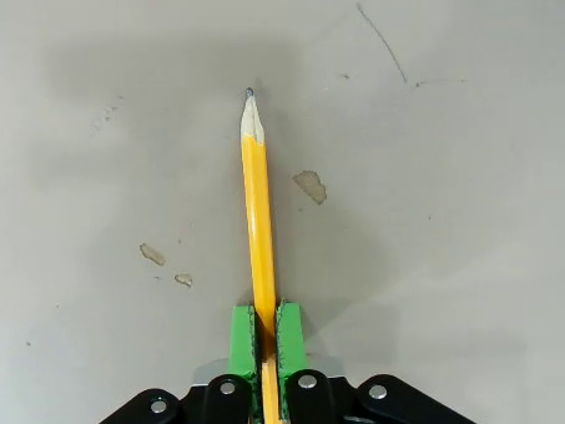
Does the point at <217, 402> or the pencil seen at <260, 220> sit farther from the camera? The pencil seen at <260, 220>.
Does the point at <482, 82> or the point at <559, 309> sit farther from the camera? The point at <559, 309>.
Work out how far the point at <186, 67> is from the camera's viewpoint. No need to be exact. 13 centimeters.
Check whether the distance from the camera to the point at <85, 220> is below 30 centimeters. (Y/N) Y.
